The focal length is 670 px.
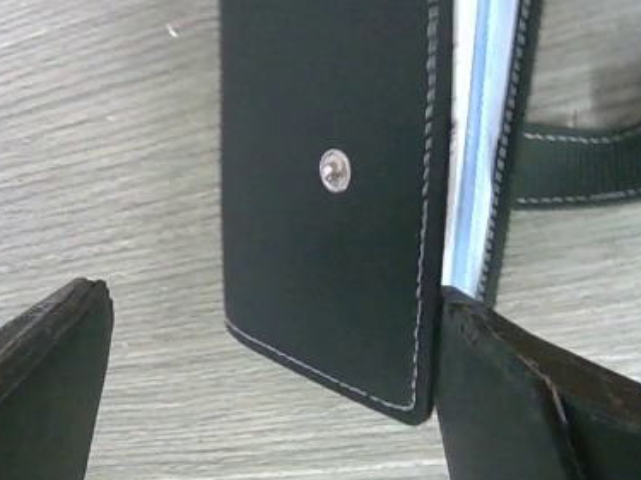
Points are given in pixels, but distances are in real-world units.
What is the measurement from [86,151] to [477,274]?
120mm

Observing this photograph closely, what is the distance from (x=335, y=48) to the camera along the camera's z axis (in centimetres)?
15.4

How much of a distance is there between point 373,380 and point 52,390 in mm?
79

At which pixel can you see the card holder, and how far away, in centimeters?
(332, 65), 15.5 centimeters

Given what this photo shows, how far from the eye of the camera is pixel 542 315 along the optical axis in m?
0.190

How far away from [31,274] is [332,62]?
0.128 metres

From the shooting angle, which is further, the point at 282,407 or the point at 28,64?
the point at 282,407

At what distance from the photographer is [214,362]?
215mm

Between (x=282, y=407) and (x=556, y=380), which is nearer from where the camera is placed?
(x=556, y=380)

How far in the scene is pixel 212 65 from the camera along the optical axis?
185mm

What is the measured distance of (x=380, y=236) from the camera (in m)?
0.156

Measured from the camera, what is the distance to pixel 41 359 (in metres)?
0.106

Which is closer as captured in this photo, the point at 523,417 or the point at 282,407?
the point at 523,417

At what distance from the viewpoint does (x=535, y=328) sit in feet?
0.628

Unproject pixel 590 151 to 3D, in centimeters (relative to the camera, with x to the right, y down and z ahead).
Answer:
(6.7, -2.2, 17.1)

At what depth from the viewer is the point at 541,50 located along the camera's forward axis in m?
0.168

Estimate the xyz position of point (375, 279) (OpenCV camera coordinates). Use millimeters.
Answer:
(13, 9, 159)

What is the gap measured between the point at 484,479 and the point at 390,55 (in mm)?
87
